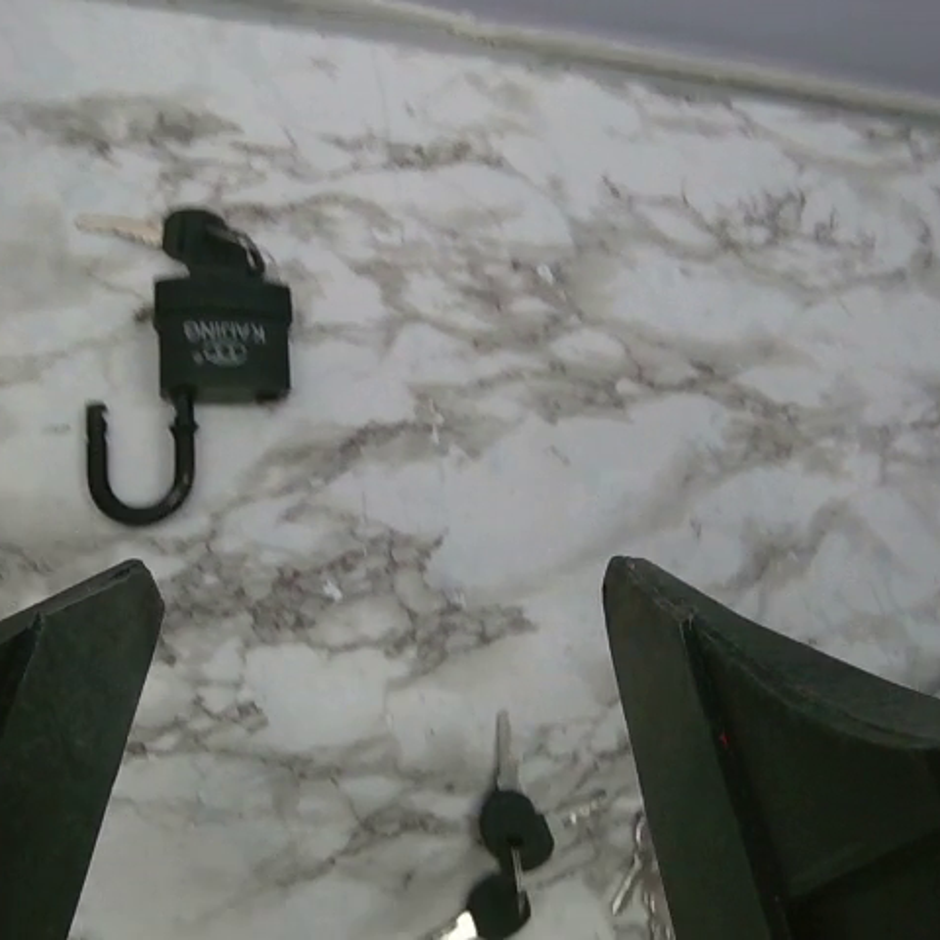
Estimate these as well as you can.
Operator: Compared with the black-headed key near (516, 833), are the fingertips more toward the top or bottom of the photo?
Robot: The fingertips are closer to the top edge than the black-headed key near (516, 833).
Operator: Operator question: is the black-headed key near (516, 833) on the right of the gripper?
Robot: yes
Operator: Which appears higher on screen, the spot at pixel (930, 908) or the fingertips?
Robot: The fingertips are higher in the photo.
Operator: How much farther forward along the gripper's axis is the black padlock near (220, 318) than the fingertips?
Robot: Still 6.7 inches.
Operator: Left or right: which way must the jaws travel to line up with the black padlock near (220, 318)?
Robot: Pretty sure it's left.
